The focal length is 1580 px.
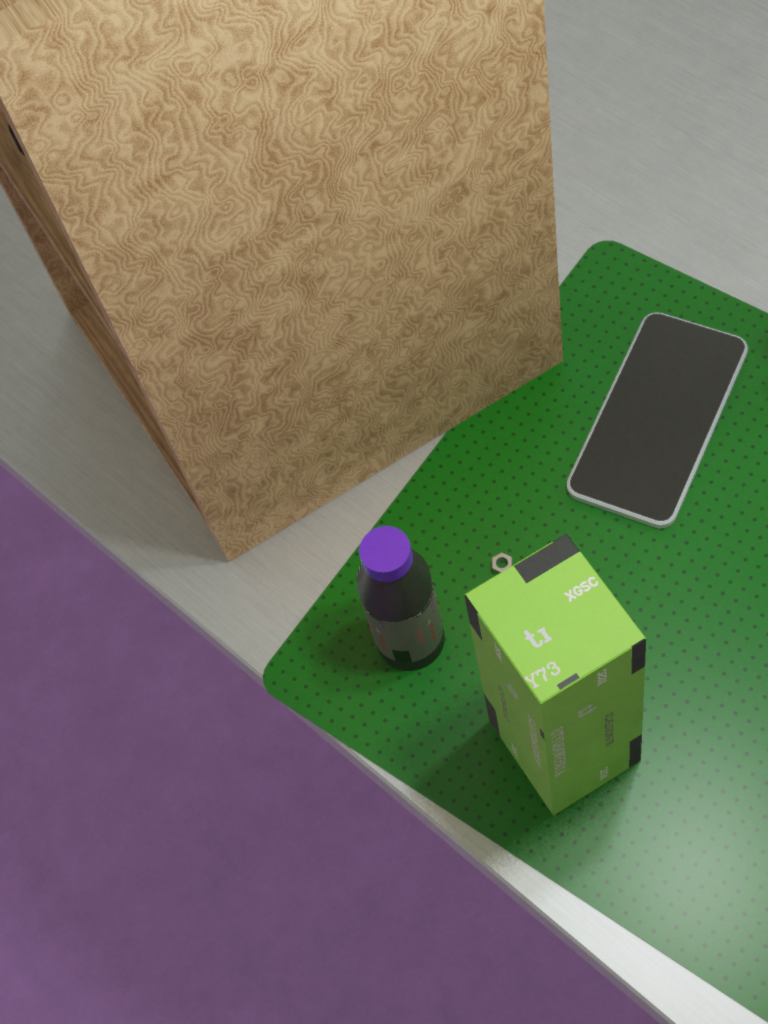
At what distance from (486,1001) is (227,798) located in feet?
1.186

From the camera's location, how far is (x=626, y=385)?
3.592 feet

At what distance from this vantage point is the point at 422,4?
0.775 metres

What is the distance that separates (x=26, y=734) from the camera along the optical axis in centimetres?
182.5

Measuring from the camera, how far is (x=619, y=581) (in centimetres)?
103.6

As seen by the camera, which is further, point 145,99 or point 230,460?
point 230,460

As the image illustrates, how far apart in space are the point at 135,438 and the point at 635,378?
0.358 meters

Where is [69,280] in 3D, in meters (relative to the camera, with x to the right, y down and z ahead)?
(-0.229, -0.168, 1.148)

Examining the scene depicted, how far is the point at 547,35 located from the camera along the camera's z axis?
1.267 meters

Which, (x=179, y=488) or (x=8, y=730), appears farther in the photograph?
(x=8, y=730)

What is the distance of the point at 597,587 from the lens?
82.6cm

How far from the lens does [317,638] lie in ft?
3.427

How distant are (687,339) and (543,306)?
12.1cm

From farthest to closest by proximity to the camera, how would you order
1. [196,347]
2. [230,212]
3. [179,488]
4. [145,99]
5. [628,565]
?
[179,488], [628,565], [196,347], [230,212], [145,99]

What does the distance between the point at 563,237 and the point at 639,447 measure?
19.4 centimetres

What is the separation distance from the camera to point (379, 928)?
1.669 metres

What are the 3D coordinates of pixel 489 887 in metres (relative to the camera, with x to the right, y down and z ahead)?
(0.112, 0.398, 1.674)
